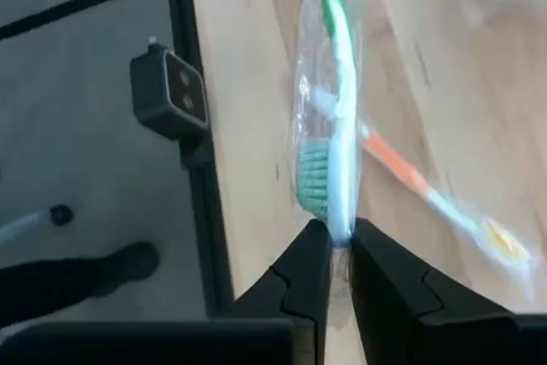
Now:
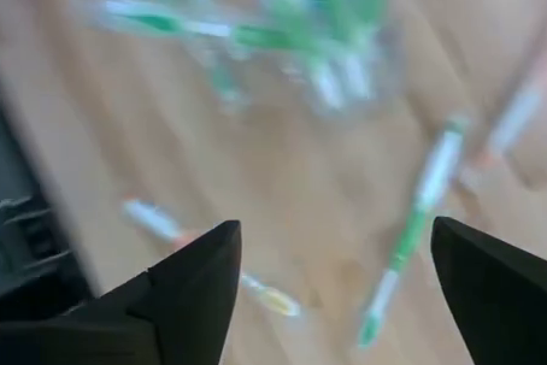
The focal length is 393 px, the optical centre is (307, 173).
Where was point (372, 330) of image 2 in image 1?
out of view
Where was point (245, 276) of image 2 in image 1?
[443, 211]
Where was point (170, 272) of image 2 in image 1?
on the gripper
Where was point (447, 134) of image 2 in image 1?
out of view
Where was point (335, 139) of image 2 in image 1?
out of view
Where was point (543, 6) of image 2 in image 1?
out of view
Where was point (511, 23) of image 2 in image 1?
out of view
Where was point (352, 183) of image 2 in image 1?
out of view
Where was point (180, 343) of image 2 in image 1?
on the gripper
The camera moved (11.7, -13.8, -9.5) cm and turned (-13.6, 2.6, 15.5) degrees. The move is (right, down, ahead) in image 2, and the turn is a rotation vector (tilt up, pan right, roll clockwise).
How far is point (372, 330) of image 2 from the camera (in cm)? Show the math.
Same point in image 1: out of view, so can't triangulate
Depth ≈ 30.7 cm
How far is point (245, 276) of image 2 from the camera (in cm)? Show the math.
Same point in image 1: (443, 211)
Lens distortion: small
With the camera's turn undone = (443, 211) rotated by (13.6, -2.6, -15.5) degrees = (418, 83)
Disparity in y = 83 - 276 = -193 px
Pixels from centre = 83 - 173 = -90 px
Depth = (focal length · move down - pixels from centre · move ahead) / disparity = (393 · (-13.8) - (-90) · (-9.5)) / (-193) = (-5423.4 - 855) / (-193) = -6278.4 / (-193) = 32.5 cm
